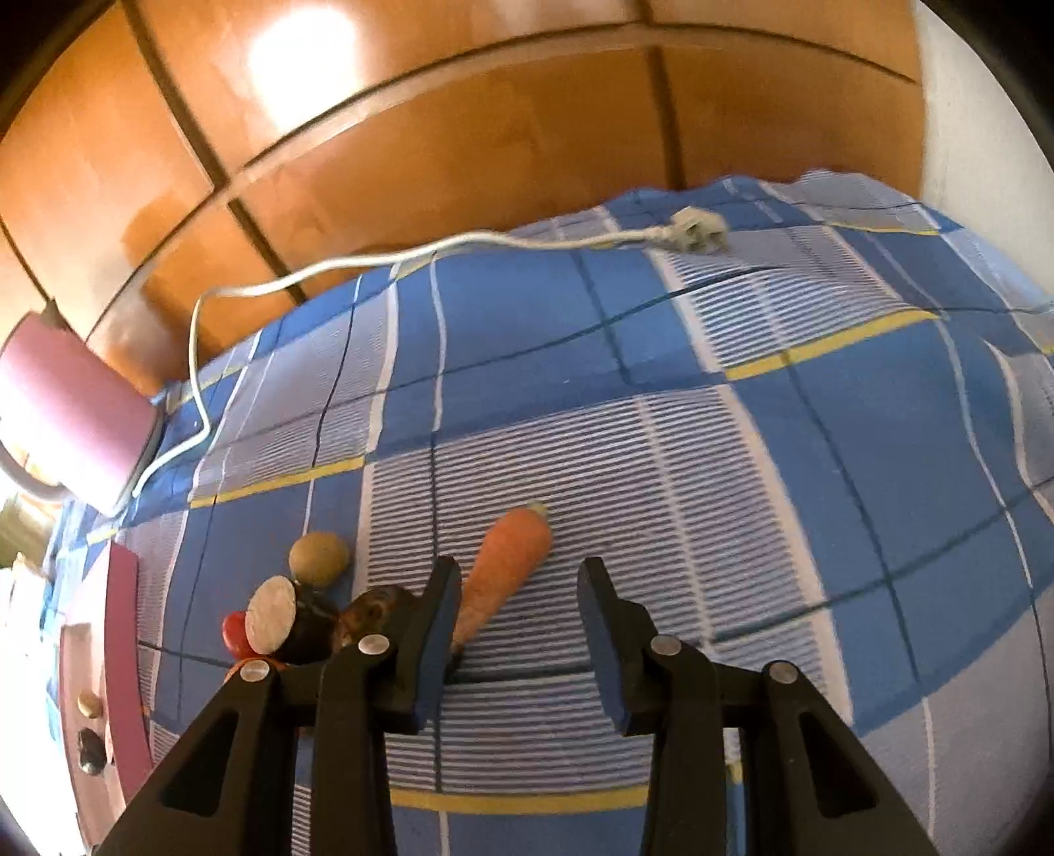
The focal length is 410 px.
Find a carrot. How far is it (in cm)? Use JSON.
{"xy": [518, 542], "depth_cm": 14.1}
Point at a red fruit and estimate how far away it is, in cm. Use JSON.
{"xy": [236, 640], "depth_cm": 13.6}
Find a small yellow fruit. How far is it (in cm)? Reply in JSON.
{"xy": [320, 557], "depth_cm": 15.4}
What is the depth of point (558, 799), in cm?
9.5
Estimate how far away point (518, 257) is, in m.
0.226
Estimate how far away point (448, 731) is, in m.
0.118
